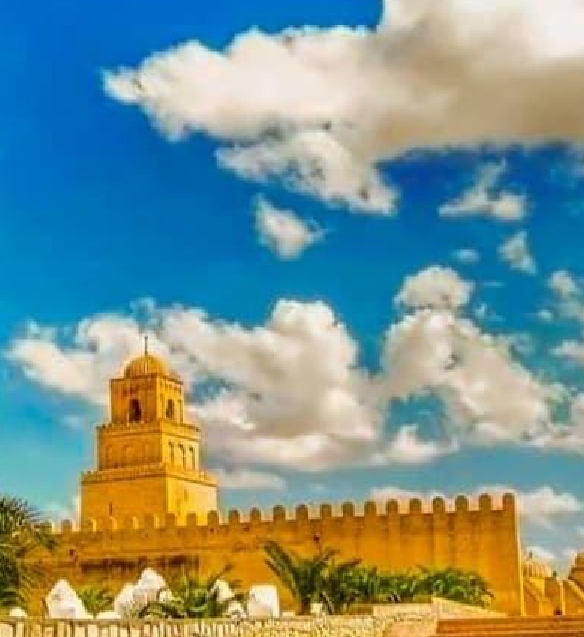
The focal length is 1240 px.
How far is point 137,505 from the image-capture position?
68.3 m

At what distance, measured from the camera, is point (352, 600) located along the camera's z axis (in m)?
29.6

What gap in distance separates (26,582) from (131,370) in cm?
6006

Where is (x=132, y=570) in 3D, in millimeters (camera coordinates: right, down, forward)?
(-6895, 10883, 52915)

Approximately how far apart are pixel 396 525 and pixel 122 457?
82.2 feet

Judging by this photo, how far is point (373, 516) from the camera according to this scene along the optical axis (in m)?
49.9

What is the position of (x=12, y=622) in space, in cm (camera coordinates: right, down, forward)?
(-211, 229, 919)

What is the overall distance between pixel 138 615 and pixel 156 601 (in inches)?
21.0

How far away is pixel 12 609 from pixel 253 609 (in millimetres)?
7831

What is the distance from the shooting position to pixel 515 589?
159ft

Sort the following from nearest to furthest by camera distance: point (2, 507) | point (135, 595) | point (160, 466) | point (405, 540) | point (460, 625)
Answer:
point (2, 507)
point (135, 595)
point (460, 625)
point (405, 540)
point (160, 466)

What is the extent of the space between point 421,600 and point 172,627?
2037cm

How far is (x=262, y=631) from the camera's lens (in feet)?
54.9

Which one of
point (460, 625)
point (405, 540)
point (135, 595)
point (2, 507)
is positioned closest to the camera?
point (2, 507)

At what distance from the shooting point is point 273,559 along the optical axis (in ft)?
99.1

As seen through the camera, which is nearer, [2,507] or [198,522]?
[2,507]

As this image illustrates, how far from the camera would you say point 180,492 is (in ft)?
225

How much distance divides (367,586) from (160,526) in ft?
79.4

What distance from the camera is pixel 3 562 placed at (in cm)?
1206

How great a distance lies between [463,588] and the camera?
138 ft

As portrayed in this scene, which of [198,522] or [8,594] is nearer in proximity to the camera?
[8,594]

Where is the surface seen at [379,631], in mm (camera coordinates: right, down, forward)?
(1765, 6316, 24785)

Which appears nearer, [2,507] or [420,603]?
[2,507]
